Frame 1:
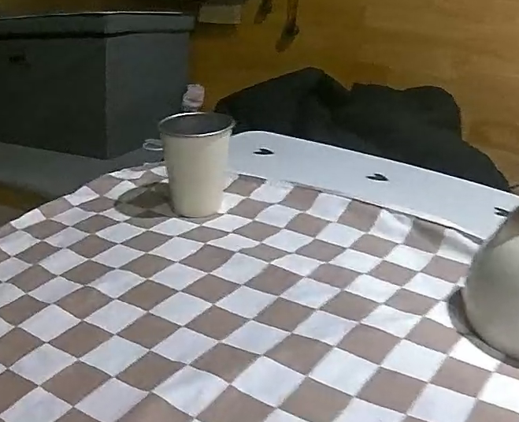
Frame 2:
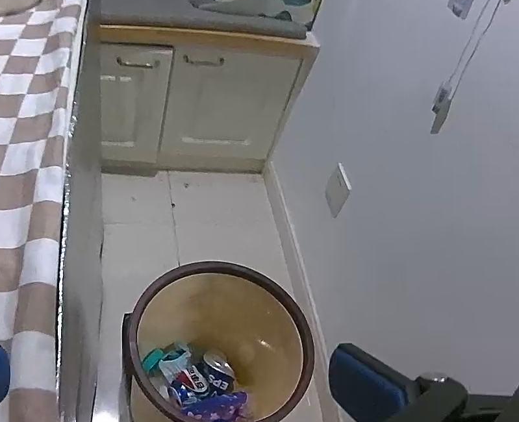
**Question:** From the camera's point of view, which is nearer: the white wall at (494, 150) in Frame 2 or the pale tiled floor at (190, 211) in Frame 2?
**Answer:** white wall

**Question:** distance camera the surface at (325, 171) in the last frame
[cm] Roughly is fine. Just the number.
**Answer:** 120

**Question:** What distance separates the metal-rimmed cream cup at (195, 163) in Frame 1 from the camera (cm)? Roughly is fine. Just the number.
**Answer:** 63

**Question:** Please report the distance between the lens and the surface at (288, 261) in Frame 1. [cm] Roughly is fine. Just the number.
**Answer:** 57

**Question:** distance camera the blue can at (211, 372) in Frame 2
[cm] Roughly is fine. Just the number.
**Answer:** 72

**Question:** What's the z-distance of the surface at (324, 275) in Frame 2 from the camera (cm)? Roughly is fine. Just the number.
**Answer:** 119

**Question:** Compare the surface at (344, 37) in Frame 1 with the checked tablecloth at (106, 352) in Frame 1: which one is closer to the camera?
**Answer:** checked tablecloth at (106, 352) in Frame 1

